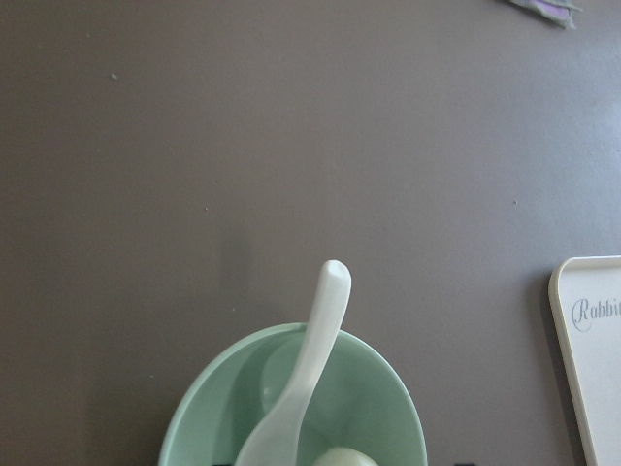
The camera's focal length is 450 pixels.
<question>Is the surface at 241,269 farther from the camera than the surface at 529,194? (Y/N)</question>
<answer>N</answer>
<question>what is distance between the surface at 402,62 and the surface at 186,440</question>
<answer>333 millimeters</answer>
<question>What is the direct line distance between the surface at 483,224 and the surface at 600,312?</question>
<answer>145 millimeters</answer>
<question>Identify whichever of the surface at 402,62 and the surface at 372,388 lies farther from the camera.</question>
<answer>the surface at 402,62</answer>
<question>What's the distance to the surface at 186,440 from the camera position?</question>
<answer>209 millimeters</answer>
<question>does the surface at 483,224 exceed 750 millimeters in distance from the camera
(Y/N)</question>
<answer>N</answer>
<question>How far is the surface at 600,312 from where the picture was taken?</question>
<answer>410 millimeters</answer>
